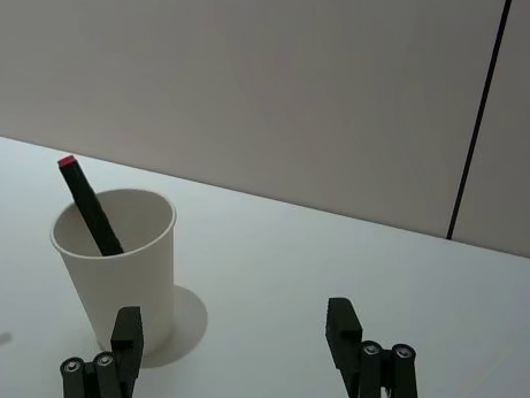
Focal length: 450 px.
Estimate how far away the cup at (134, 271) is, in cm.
32.1
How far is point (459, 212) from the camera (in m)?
0.451
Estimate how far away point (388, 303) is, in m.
0.402
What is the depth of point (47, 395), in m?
0.341
